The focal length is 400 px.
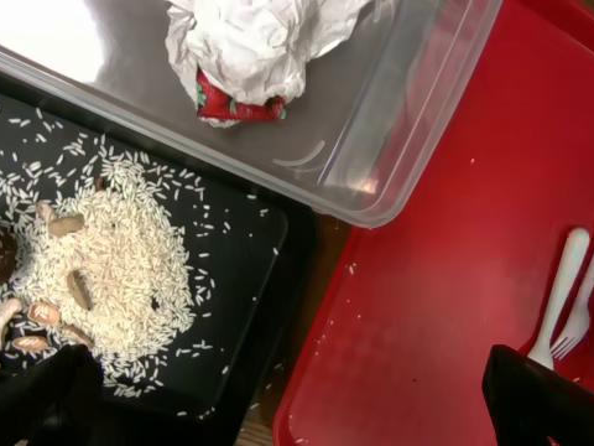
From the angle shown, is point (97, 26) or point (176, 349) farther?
point (176, 349)

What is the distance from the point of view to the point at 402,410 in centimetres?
32.9

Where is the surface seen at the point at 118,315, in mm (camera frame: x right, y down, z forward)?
(-118, 61, 262)

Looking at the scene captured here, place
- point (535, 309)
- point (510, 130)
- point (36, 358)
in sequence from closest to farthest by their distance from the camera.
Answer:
point (36, 358) → point (510, 130) → point (535, 309)

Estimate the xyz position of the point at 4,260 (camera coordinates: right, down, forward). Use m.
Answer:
(-0.169, 0.022, 0.228)

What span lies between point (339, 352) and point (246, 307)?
0.081 meters

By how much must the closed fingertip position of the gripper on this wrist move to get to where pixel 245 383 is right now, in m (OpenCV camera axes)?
(-0.035, 0.079, 0.188)

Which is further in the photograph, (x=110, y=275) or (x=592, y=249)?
(x=592, y=249)

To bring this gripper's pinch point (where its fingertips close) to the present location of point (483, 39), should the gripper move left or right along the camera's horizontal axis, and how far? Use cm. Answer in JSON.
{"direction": "right", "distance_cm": 8.9}

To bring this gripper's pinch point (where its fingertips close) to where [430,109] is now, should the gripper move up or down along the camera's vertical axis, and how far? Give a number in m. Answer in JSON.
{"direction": "up", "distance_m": 0.088}

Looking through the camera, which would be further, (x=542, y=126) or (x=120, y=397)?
(x=542, y=126)

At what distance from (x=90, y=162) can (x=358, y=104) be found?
0.591 feet

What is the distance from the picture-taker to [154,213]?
0.260 m

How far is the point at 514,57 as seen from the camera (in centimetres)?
31.0

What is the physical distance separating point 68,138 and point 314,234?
17.0 cm

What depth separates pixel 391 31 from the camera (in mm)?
280

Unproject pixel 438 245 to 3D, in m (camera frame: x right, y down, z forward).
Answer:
(0.111, 0.018, 0.316)

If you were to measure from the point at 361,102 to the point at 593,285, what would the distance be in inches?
10.54

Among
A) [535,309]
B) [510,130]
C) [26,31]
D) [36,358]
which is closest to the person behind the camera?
[26,31]

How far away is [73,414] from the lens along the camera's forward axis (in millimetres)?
84

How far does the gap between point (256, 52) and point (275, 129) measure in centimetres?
5.4

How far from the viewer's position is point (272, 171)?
0.892 ft

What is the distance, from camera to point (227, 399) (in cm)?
28.8

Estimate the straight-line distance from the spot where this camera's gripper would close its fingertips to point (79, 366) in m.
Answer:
0.047

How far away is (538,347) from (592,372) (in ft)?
0.250

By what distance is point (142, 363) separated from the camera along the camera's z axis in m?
0.272

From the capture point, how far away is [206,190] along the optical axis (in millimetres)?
268
